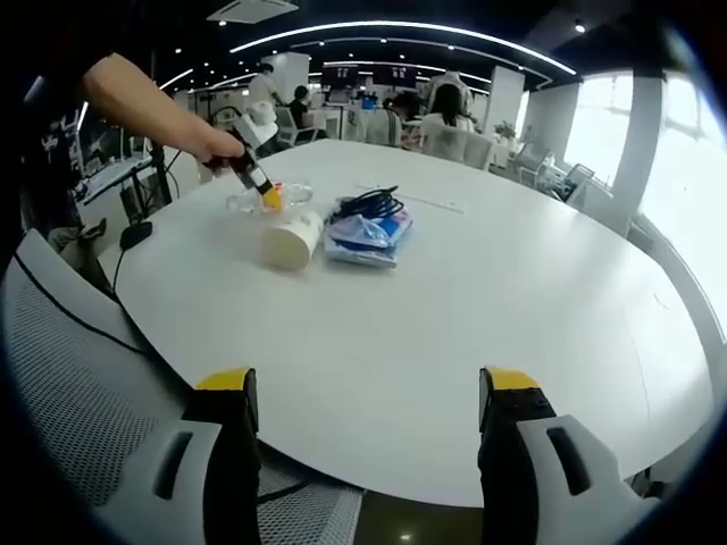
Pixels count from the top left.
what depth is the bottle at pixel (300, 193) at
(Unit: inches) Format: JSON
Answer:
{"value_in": 17.9}
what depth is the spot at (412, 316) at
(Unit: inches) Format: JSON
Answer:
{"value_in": 11.0}
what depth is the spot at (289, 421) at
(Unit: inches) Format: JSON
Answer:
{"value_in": 6.7}
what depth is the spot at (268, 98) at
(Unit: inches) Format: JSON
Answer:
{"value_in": 99.2}
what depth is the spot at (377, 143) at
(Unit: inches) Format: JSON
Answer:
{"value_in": 72.8}
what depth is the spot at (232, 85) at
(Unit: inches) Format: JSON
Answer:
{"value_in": 146.3}
